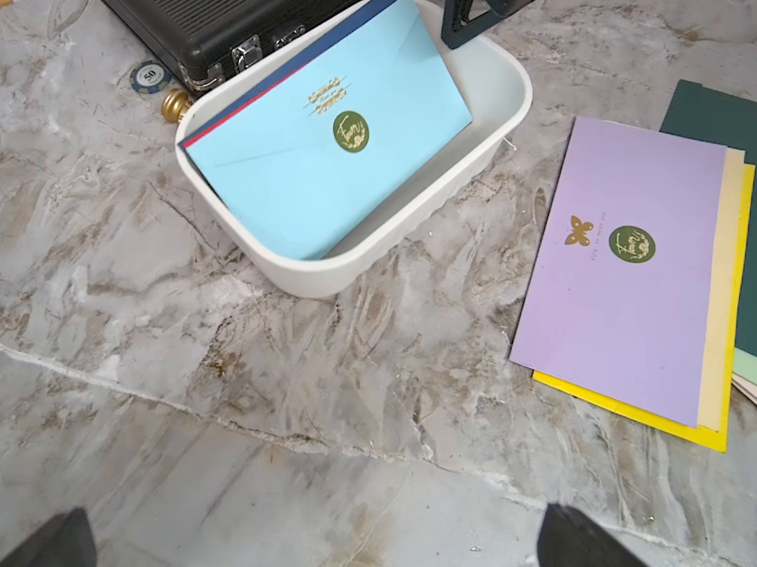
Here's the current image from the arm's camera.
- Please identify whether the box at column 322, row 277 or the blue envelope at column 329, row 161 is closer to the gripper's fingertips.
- the box
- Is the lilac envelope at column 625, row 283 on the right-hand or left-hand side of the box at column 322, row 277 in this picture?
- right
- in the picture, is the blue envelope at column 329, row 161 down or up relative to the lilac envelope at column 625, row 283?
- up
